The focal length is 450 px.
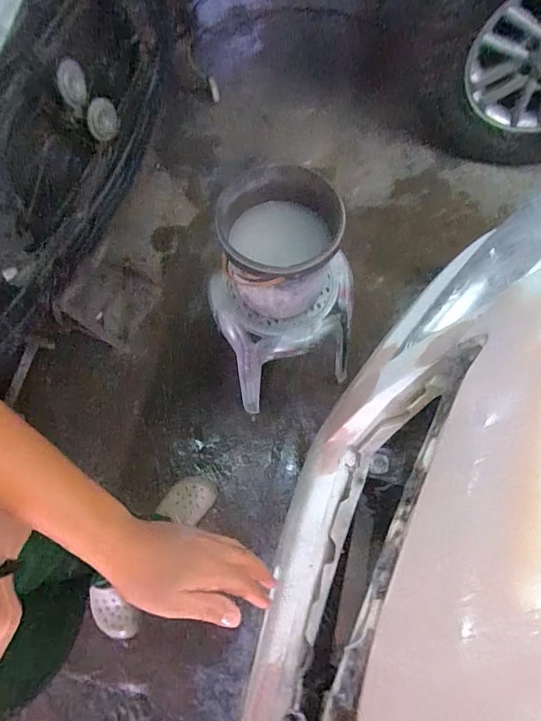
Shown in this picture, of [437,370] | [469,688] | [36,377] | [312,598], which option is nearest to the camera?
[469,688]

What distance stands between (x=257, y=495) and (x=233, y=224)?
768 mm

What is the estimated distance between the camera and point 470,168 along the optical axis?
171.8cm

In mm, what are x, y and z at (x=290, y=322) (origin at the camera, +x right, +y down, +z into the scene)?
(45, -85, 989)

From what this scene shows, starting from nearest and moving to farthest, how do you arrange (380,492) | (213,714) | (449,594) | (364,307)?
(449,594) → (380,492) → (213,714) → (364,307)

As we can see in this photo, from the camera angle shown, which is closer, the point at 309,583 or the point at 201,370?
the point at 309,583

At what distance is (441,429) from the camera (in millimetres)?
455

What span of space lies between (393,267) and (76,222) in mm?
1063

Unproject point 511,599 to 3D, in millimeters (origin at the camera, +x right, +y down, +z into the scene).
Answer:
(186, 184, 342)

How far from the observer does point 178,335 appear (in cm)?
151.5

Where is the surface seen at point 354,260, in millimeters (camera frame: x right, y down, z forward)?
(310, -370, 1641)

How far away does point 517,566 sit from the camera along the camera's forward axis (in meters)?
0.353

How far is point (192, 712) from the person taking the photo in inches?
44.12

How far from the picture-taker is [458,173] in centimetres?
172.7

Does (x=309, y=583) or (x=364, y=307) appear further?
(x=364, y=307)

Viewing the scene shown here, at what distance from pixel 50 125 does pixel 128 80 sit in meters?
0.434

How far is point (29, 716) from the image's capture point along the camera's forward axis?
1.119m

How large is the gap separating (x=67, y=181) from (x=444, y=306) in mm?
934

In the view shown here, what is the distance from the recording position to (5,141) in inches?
36.35

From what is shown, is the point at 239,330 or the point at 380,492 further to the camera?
the point at 239,330

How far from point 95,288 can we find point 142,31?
76.6cm

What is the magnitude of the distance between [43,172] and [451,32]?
4.154 ft

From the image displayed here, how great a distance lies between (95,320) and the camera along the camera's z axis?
1.495m
